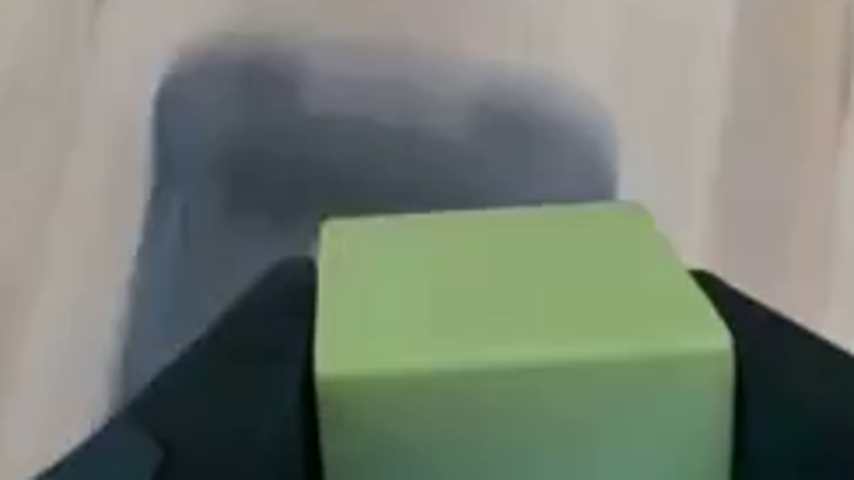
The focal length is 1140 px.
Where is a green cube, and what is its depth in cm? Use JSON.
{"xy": [519, 418], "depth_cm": 8.0}
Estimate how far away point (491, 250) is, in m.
0.096
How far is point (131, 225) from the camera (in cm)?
39.9
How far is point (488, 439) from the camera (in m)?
0.081
